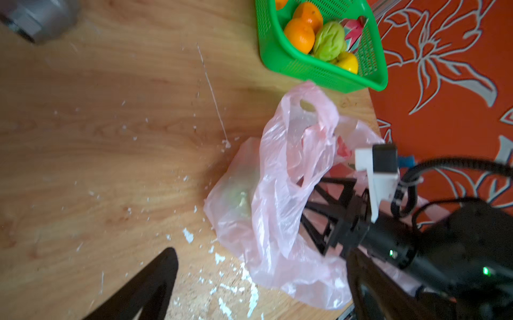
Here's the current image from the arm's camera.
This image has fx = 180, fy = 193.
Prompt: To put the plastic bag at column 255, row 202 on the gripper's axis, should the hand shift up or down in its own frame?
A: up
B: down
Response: B: down

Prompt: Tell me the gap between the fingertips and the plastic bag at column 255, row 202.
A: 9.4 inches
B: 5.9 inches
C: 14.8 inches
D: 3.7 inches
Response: D: 3.7 inches

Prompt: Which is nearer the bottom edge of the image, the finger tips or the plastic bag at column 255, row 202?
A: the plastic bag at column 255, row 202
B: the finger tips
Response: B: the finger tips

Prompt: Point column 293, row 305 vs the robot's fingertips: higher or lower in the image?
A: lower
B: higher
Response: A: lower

